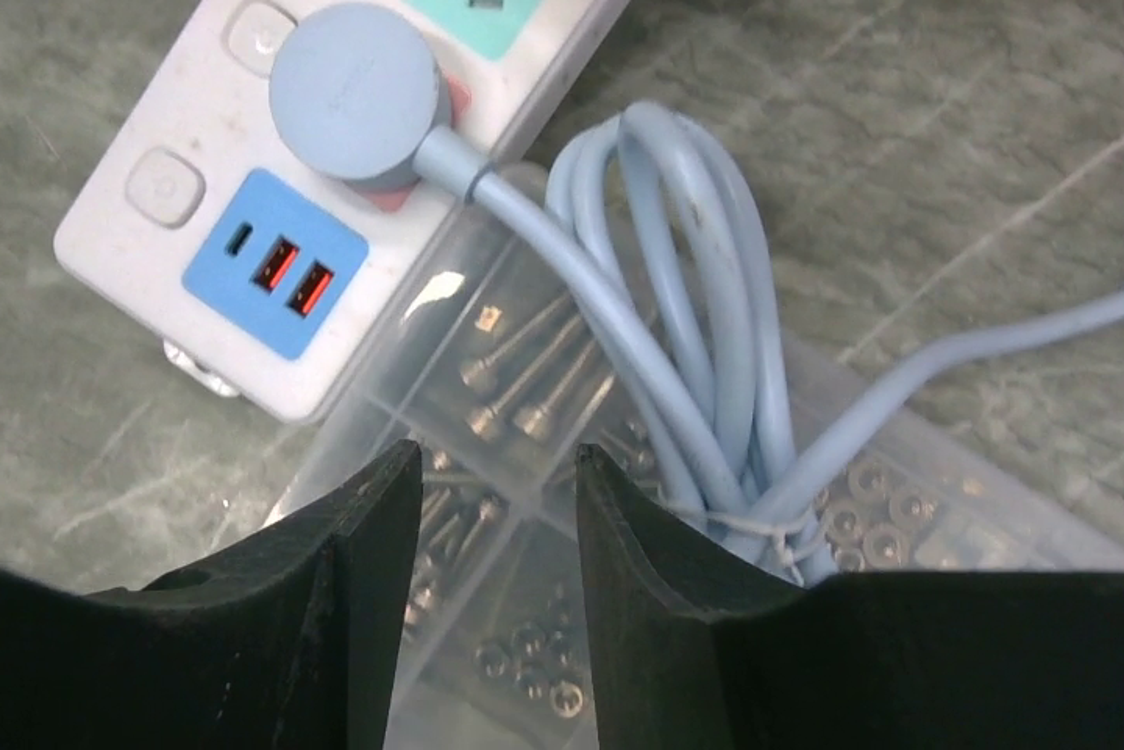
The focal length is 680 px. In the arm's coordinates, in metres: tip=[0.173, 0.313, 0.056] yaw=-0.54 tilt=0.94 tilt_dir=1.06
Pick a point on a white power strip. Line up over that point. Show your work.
White power strip: pixel (250, 258)
Going straight down, the gripper lands at: (511, 447)
Gap right in the picture ≈ -0.059 m
Gap up in the picture ≈ 0.046 m
Picture right, in the arm's axes = (cos(yaw), sin(yaw)) = (cos(-0.54), sin(-0.54)) = (0.858, -0.514)
Picture up, in the arm's axes = (-sin(yaw), cos(yaw)) = (0.514, 0.858)
Move = gap right × picture right + gap up × picture up = -0.059 × (0.858, -0.514) + 0.046 × (0.514, 0.858) = (-0.027, 0.070) m
Target = tip + move = (0.173, 0.313) + (-0.027, 0.070) = (0.146, 0.383) m
Length of the move = √((-0.027)² + 0.070²) = 0.075 m
Already lined up (within 0.02 m)? 0.075 ≥ 0.02, so no
